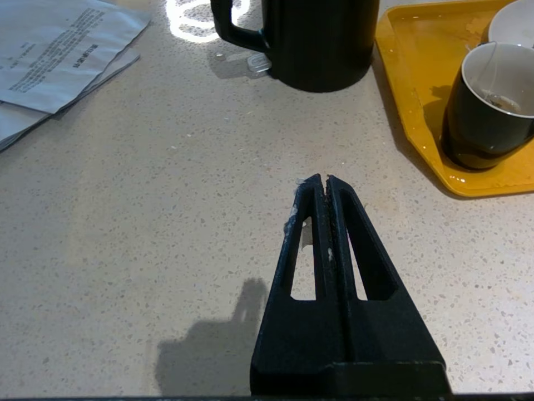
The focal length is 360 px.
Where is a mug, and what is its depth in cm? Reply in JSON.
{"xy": [511, 91], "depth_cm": 35.3}
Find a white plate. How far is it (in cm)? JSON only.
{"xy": [531, 20], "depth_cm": 47.2}
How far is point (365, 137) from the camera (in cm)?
40.0
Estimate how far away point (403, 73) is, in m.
0.408
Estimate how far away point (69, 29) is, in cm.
47.9
